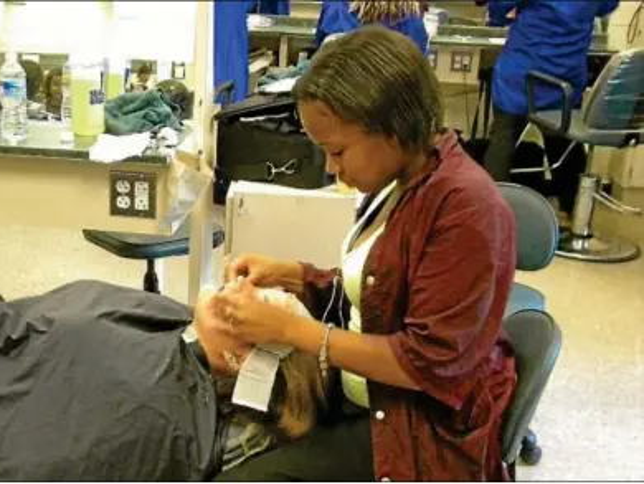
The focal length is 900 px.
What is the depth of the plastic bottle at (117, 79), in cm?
255.5
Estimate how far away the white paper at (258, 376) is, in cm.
151.5
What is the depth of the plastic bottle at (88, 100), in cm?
227.7
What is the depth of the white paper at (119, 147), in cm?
217.4
